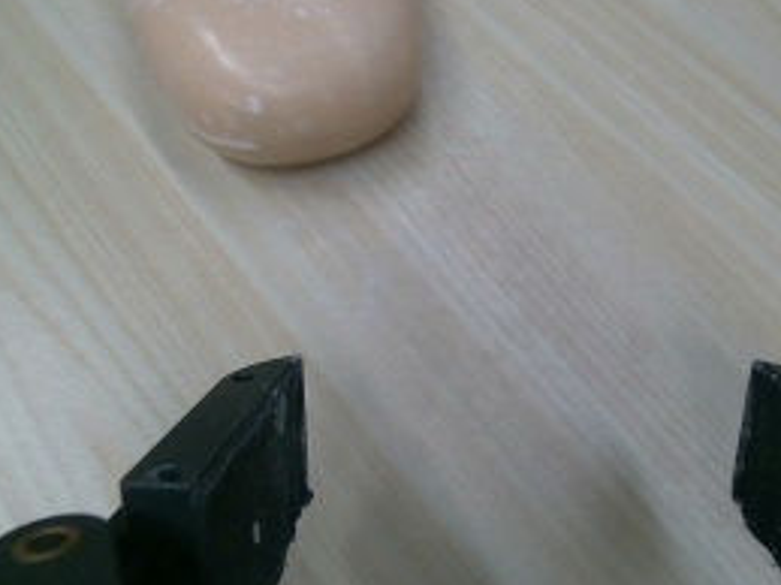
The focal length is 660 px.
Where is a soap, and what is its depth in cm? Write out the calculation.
Location: (278, 64)
Edge pixels: (155, 76), (420, 76)
Apparent size = 420 − 155 = 265 px
Actual size ≈ 5.0 cm
Depth = focal length × actual size / apparent size = 660 × 5.0 / 265 = 12.5 cm
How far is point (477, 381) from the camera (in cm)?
12.8
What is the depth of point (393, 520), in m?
0.119
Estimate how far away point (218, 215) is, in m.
0.135
